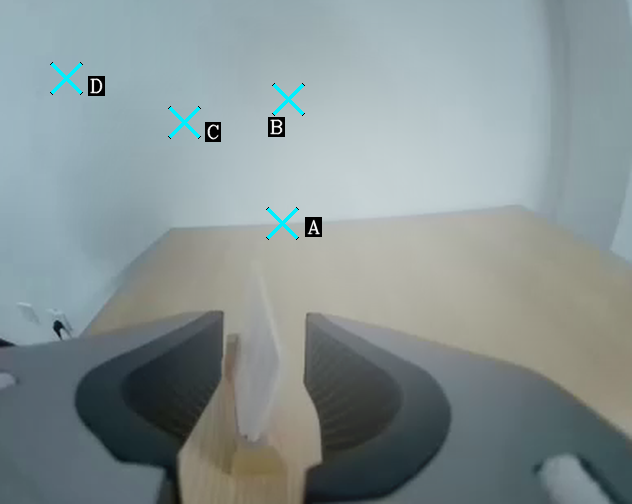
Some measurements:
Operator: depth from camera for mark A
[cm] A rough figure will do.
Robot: 56 centimeters
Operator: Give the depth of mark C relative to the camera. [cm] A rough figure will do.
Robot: 41 centimeters
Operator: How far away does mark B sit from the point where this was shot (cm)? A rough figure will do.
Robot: 43 centimeters
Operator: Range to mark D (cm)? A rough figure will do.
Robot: 29 centimeters
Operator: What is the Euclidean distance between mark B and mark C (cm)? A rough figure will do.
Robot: 23 centimeters
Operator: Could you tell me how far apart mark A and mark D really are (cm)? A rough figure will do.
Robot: 65 centimeters
